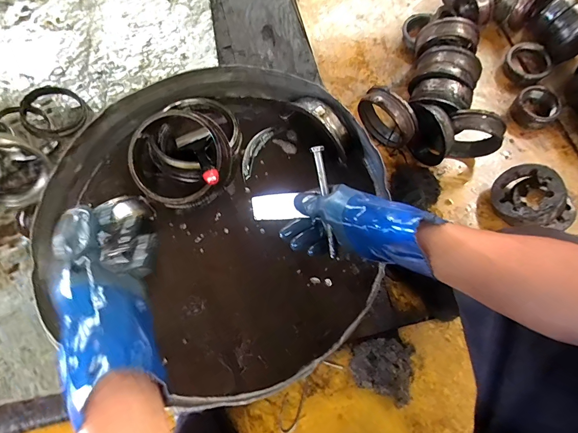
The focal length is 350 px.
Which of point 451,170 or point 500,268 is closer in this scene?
point 500,268

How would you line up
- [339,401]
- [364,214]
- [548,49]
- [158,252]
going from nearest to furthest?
[364,214], [158,252], [339,401], [548,49]

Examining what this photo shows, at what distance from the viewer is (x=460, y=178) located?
1034 millimetres

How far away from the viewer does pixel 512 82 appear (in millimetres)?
1158

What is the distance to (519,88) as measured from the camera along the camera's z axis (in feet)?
3.829

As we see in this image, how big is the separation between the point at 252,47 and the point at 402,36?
0.523 m

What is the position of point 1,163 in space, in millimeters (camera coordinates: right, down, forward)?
(-806, -150, 1020)

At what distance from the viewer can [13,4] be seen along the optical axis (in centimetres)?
130.1

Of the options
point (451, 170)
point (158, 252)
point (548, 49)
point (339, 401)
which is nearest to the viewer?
point (158, 252)

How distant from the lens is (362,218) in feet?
1.288

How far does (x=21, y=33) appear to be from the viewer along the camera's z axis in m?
1.262

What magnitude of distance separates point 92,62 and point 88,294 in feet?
3.701

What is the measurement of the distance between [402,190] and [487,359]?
24.65 inches

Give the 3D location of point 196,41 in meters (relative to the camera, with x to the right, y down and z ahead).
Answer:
(-0.309, -0.590, 1.188)

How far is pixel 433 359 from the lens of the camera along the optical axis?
826 mm

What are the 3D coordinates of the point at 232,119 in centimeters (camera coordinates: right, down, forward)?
(-11.0, -19.2, 69.2)

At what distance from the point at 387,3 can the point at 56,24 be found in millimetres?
1178

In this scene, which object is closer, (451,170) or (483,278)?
(483,278)

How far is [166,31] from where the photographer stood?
3.988 ft

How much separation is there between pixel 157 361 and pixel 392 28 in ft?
4.241

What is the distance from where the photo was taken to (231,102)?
732 millimetres

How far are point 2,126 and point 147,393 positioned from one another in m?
1.103
